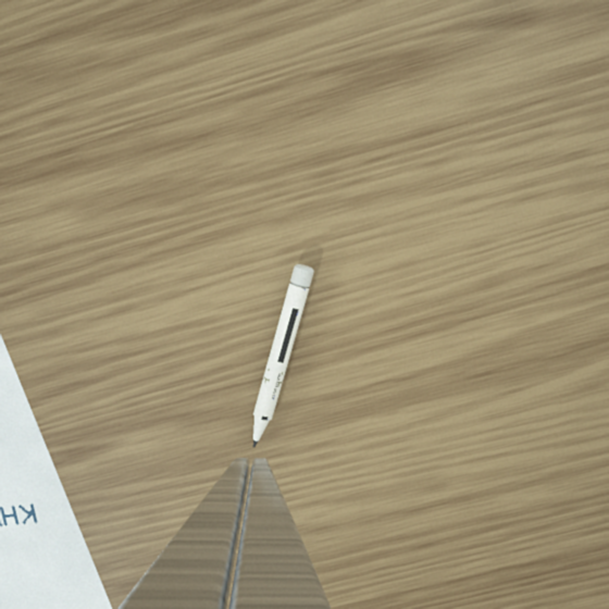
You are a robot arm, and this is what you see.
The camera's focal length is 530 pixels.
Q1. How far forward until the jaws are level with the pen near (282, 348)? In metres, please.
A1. 0.099 metres

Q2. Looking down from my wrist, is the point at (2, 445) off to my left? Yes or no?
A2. yes

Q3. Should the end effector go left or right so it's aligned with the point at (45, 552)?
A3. left

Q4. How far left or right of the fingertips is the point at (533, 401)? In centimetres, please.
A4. right 11.9 centimetres

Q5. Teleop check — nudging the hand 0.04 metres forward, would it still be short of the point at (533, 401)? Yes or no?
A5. yes

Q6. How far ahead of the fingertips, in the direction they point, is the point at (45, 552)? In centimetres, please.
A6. 11.2 centimetres

